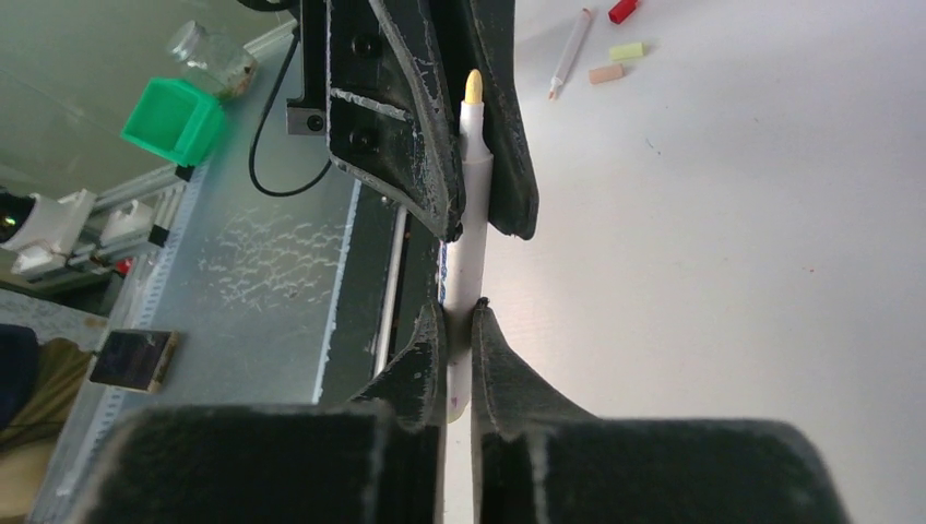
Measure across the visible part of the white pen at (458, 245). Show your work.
Real span ~ 1.0 cm
Edges: (445, 244), (484, 248)
Span in the image = sqrt((484 - 445)**2 + (248 - 244)**2) = 39 px
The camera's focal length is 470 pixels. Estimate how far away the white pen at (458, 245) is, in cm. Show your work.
Distance = focal length * real span / span in the image = 470 * 1.0 / 39 = 12.1 cm
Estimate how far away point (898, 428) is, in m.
0.249
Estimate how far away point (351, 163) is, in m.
0.160
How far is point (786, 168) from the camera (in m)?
0.332
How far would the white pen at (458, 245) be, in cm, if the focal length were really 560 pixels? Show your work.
Distance = focal length * real span / span in the image = 560 * 1.0 / 39 = 14.4 cm
